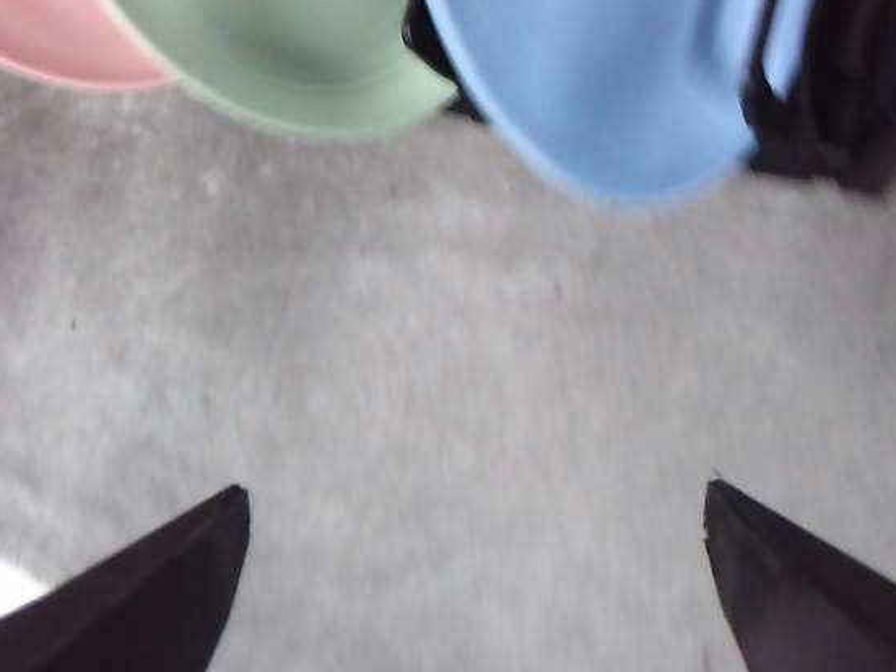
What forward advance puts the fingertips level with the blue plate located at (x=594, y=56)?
The approach depth from the fingertips to the blue plate located at (x=594, y=56) is about 165 mm.
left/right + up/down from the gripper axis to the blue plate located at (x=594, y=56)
The in-plane displacement from the gripper axis to the blue plate located at (x=594, y=56) amounts to 40 mm to the right and 69 mm up.
